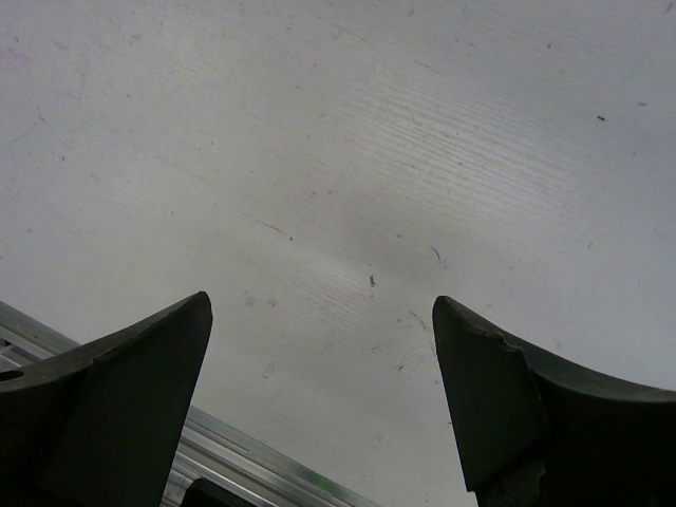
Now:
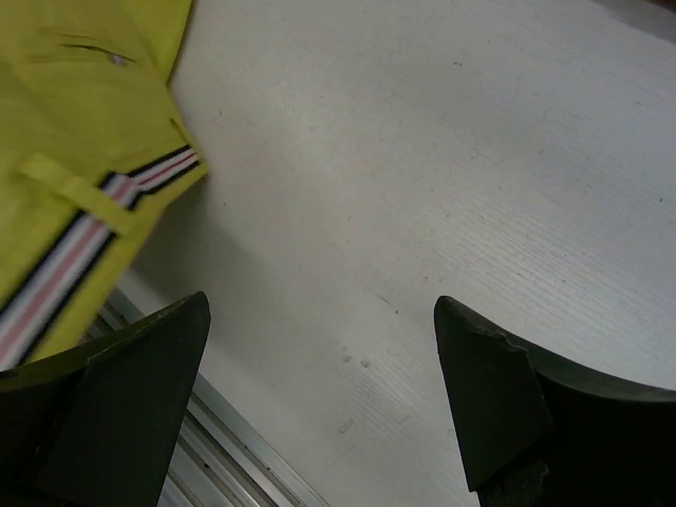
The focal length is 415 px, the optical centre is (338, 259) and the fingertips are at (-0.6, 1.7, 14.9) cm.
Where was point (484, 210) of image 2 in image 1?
[361, 99]
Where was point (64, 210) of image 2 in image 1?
out of view
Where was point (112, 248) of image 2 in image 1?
out of view
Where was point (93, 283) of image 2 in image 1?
out of view
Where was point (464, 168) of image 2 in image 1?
[328, 52]
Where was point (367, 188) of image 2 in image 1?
[223, 102]
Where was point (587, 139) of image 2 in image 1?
out of view
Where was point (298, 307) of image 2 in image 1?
[184, 259]
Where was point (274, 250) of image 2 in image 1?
[139, 201]
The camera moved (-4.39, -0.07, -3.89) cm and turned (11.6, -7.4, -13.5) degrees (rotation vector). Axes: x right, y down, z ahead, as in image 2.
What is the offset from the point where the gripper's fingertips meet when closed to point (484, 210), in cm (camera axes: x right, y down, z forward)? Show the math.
Match in image 1: (361, 99)
Lens distortion: small
Without the rotation = (361, 99) rotated by (-11.6, 7.4, 13.5) degrees = (439, 202)
Disparity in x = 439 − 484 = -45 px
Pixels from centre = 439 − 338 = 101 px
Depth = (focal length × move right − pixels from centre × move ahead) / disparity = (415 × (-4.39) − 101 × (-3.89)) / (-45) = (-1821.85 − (-392.89)) / (-45) = -1428.96 / (-45) = 31.8 cm
Right of the camera = (x − centre x) × depth / focal length = (484 − 338) × 31.8 / 415 = 11.2 cm
Down from the camera = (y − centre y) × depth / focal length = (210 − 259) × 31.8 / 415 = -3.8 cm
Offset = (right, down, depth) − fingertips = (11.2, -3.8, 31.8) − (-0.6, 1.7, 14.9) = (11.8, -5.5, 16.9) cm
Would closing now pinch that exact spot? no
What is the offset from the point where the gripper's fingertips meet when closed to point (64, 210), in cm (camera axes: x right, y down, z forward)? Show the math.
Match in image 1: out of view, so can't triangulate
Depth ≈ 22.5 cm
Right of the camera ≈ -15.0 cm
Down from the camera ≈ -2.7 cm
Offset = (right, down, depth) − fingertips = (-15.0, -2.7, 22.5) − (-0.6, 1.7, 14.9) = (-14.4, -4.4, 7.6) cm
Would closing now pinch that exact spot? no
